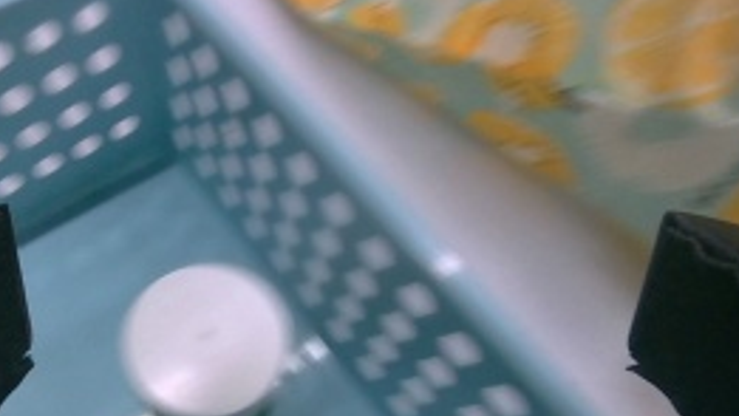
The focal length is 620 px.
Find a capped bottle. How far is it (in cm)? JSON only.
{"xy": [205, 357], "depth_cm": 15.0}
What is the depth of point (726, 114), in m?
0.17
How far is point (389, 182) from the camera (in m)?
0.24
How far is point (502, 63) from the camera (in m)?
0.21
